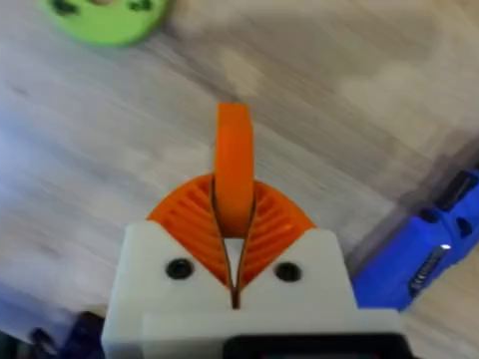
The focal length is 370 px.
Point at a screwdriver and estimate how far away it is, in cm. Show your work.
Position in the image: (464, 215)
Edges: (435, 199), (476, 243)
Size in the image = √((476 - 435)² + (243 - 199)²) = 60 px
True size ≈ 4.8 cm
Depth = focal length × true size / size in the image = 370 × 4.8 / 60 = 29.6 cm
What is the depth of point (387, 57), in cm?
28.2
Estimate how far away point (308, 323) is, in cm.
10.9
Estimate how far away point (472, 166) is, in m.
0.313
